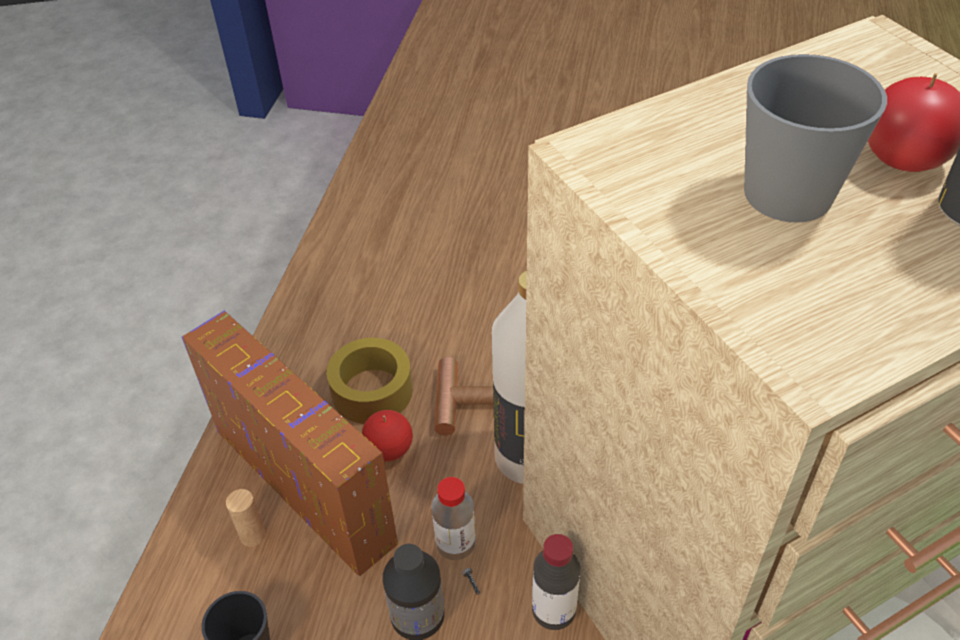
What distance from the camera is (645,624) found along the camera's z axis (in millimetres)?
908

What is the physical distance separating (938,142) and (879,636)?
422mm

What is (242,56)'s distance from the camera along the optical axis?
2.72 m

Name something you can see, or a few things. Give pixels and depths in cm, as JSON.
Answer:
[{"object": "box", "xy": [295, 441], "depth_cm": 99.4}, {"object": "bottle", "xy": [453, 520], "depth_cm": 104.4}]

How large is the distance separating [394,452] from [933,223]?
0.69 meters

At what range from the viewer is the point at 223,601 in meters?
1.00

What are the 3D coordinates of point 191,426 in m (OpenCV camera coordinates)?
(-0.635, 0.235, 2.095)

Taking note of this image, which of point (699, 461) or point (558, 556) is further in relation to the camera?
point (558, 556)

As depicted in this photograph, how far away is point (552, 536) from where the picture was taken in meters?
0.97

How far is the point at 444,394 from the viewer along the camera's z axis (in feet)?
4.06

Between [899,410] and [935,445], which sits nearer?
[899,410]

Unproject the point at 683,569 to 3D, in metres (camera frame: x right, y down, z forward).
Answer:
(0.167, 0.205, 0.781)

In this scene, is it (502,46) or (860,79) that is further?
(502,46)

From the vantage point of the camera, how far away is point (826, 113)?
67.2 cm

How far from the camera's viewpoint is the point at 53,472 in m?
2.02

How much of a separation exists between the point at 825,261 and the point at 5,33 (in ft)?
10.97

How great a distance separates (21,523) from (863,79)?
185.5 cm

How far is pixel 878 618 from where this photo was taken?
101.2cm
